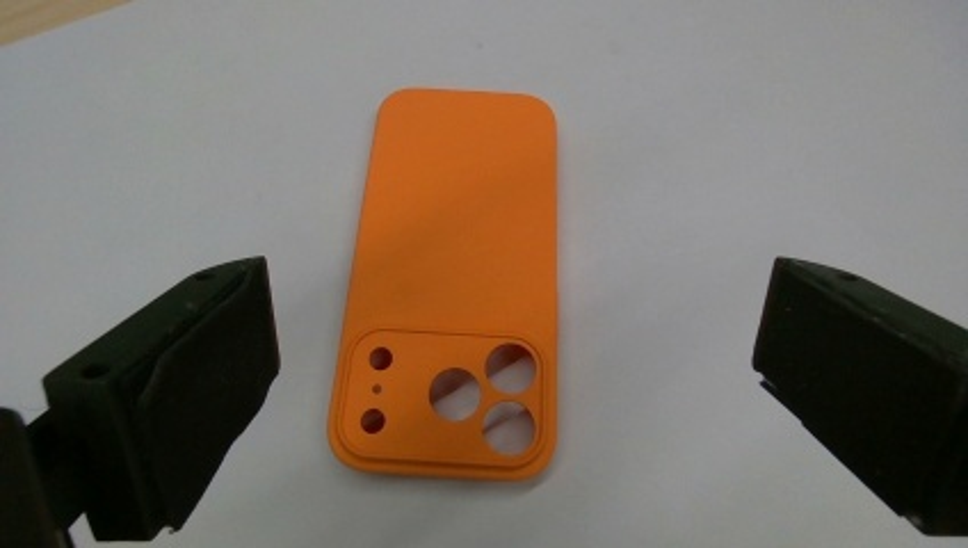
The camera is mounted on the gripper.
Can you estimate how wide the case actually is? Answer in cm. roughly 7.4 centimetres
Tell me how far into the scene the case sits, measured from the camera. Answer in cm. roughly 17.9 centimetres
